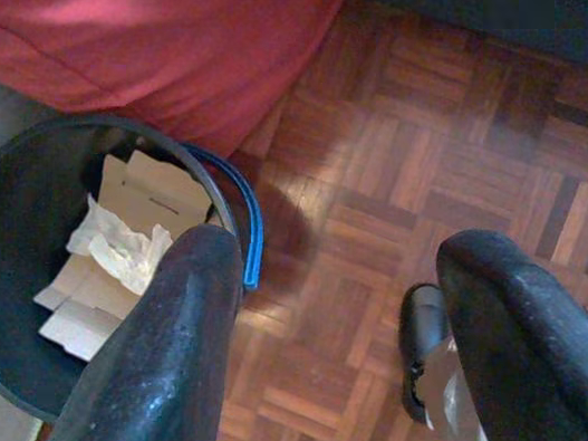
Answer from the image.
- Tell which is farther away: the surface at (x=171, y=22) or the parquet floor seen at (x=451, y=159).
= parquet floor seen at (x=451, y=159)
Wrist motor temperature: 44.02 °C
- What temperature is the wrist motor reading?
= 44.02 °C
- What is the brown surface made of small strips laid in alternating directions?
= It is a wooden parquet floor.
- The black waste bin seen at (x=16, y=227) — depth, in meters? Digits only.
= 0.479
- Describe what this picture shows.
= Two dark gripper fingers reach down over a parquet floor, with a black bin holding cardboard and crumpled paper on the left, something red behind it, and a dark object with brown and clear material at the lower right.
